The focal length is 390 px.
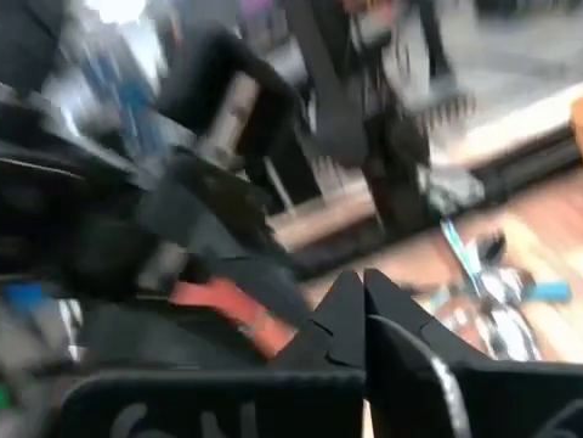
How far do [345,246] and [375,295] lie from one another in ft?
1.174

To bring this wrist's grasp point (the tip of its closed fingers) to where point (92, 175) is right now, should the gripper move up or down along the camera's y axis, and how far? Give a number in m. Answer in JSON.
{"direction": "up", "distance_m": 0.036}

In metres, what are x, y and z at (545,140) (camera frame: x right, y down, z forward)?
(0.299, -0.092, 0.440)

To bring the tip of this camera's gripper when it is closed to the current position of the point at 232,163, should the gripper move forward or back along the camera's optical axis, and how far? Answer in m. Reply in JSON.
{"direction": "forward", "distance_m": 0.077}

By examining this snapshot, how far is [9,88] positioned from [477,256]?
356 millimetres

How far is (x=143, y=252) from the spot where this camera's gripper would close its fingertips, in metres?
0.099

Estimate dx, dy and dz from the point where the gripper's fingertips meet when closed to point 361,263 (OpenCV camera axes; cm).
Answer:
(6.0, 3.0, 32.7)

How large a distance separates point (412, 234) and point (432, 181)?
0.070 metres

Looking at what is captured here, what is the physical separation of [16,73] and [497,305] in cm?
34.0

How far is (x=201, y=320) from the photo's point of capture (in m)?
0.147

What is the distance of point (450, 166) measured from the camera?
1.579 ft

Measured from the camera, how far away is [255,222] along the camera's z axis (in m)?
0.178

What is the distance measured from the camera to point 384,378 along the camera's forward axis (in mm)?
72

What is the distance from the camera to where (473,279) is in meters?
0.336

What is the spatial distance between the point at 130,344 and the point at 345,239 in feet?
1.103

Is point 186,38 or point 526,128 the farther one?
point 526,128

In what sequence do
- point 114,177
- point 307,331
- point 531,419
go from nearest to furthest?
1. point 531,419
2. point 307,331
3. point 114,177

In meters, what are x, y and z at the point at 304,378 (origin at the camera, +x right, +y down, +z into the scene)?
(0.001, 0.014, 0.034)

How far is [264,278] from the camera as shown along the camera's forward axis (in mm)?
131

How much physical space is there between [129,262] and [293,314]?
8.0cm

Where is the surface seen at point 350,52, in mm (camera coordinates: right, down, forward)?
(52, -146, 345)

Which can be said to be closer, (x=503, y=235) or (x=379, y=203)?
(x=503, y=235)

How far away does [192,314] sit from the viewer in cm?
15.1

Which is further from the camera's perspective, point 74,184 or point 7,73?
point 7,73

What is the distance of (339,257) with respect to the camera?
1.428ft

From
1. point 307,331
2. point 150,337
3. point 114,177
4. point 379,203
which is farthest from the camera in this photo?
point 379,203

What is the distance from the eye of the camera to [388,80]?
1.222 feet
